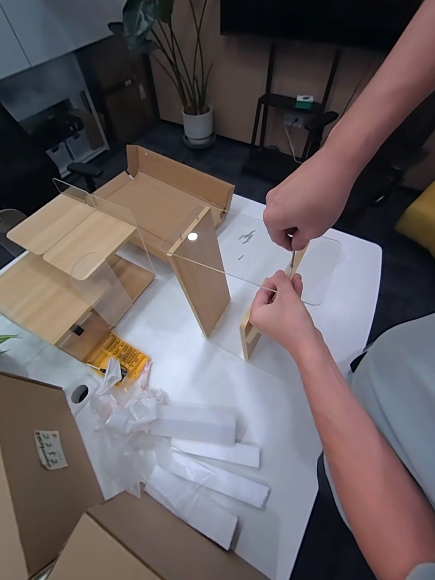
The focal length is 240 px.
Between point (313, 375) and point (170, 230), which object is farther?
point (170, 230)

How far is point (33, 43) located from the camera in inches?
61.35

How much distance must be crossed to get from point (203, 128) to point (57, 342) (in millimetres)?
2433

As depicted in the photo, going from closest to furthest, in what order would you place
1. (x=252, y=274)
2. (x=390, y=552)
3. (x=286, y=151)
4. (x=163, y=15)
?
(x=390, y=552) < (x=252, y=274) < (x=163, y=15) < (x=286, y=151)

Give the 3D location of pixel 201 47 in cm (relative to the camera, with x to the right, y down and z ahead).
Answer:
(-13.2, -183.0, 180.4)

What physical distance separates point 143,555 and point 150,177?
1.182 metres

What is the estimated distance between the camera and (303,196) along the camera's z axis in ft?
0.855

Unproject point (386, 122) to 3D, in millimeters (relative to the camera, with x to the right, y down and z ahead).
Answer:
(142, -143, 214)

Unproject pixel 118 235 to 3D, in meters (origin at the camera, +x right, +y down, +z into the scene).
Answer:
(-0.263, -0.144, 0.622)

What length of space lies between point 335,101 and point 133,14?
4.562 feet

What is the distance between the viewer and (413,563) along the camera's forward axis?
0.710ft

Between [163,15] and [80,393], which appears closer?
[80,393]

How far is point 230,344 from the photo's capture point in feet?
2.405

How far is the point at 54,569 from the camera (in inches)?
11.39

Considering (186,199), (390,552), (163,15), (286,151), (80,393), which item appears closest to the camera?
(390,552)

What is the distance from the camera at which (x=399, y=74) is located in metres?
0.195

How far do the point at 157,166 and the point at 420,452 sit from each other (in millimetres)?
1165

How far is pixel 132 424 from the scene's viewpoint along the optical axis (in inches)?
20.48

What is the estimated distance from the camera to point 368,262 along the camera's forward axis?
0.870 metres

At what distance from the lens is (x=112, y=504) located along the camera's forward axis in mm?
387

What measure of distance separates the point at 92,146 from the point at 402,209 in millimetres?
2723

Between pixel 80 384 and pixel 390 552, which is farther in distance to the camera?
pixel 80 384

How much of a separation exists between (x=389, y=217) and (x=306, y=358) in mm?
1974
